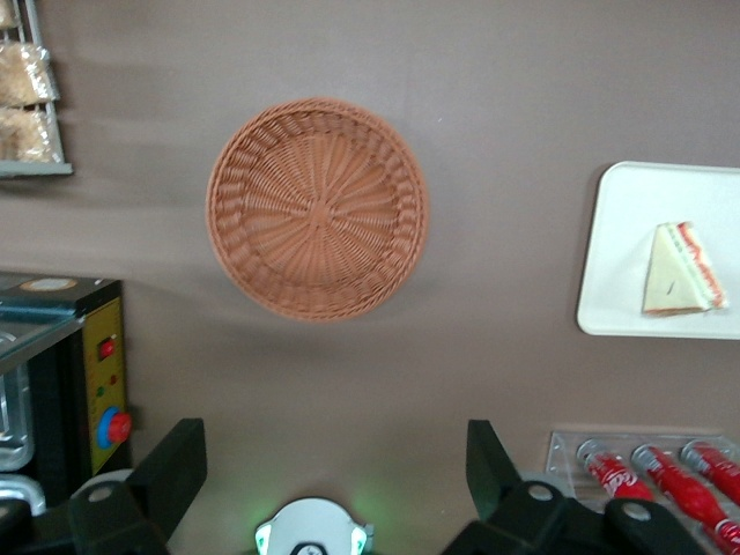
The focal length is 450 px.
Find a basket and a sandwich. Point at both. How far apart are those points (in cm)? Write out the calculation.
Basket: at (319, 208), depth ≈ 63.0 cm
Sandwich: at (683, 271), depth ≈ 63.1 cm
Gap across the image ≈ 52.3 cm
Depth gap = 63.1 - 63.0 = 0.1 cm
Distance = √(gap across the image² + depth gap²) = √(52.3² + 0.1²) = 52.3 cm
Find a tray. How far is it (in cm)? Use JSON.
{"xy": [624, 242], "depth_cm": 68.1}
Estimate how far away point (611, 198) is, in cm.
66.3
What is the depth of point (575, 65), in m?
0.618
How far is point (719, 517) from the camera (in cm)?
59.8
